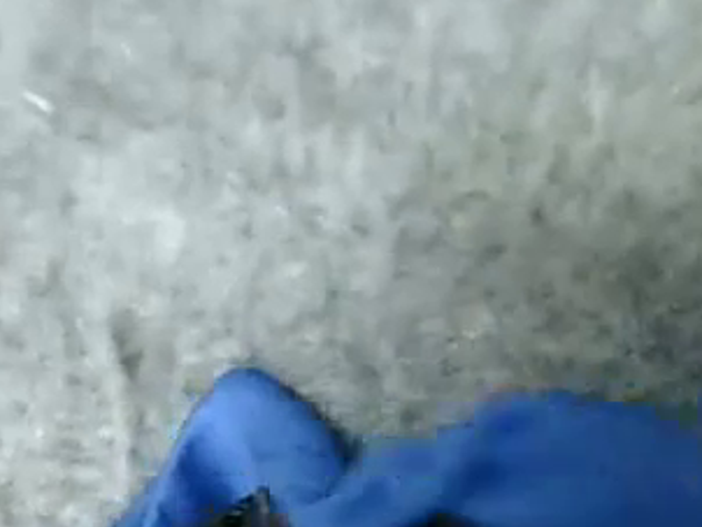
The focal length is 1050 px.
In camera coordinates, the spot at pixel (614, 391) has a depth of 12.4 cm.
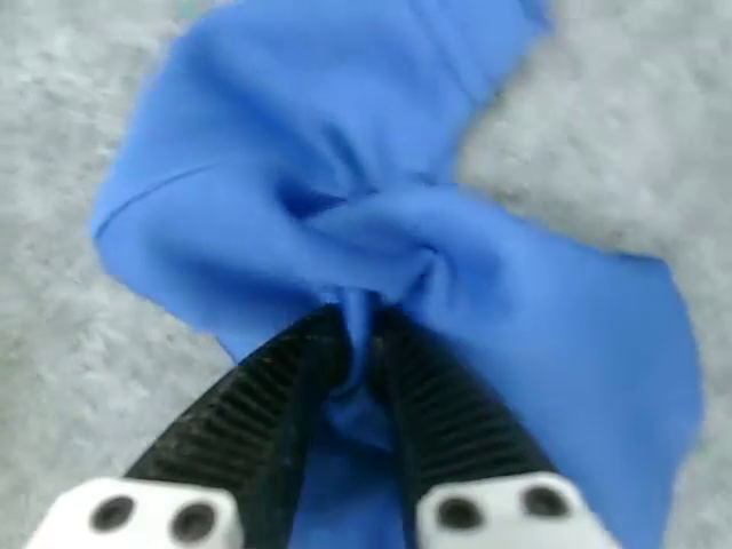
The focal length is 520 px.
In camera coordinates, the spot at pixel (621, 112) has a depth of 12.3 cm.
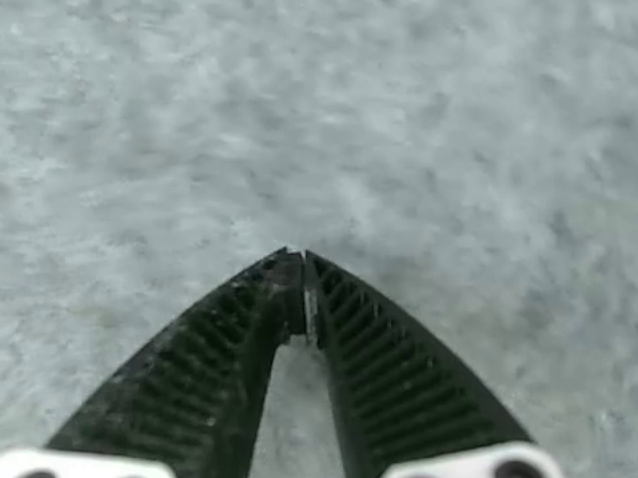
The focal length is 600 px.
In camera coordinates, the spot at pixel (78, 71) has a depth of 12.5 cm.
